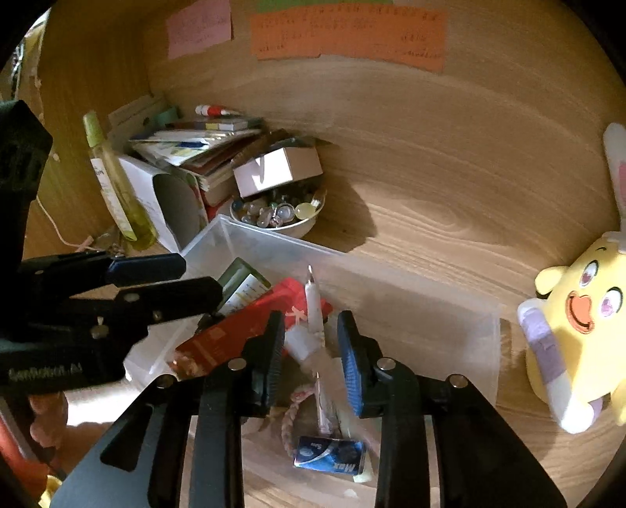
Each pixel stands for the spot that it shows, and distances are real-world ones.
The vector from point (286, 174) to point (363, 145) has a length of 9.0cm.
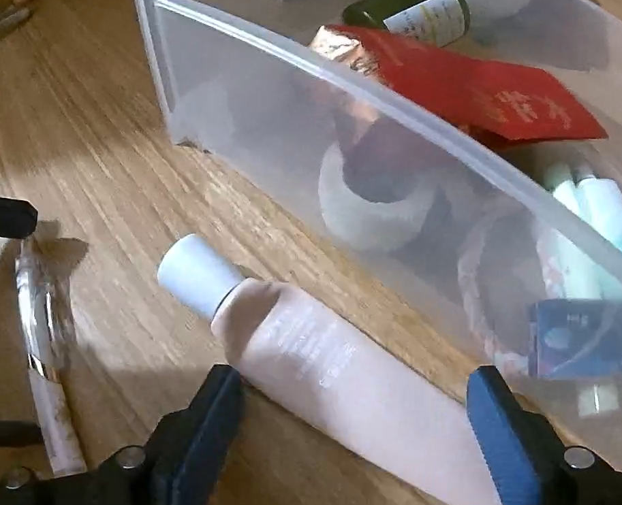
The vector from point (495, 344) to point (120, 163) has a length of 16.6cm.
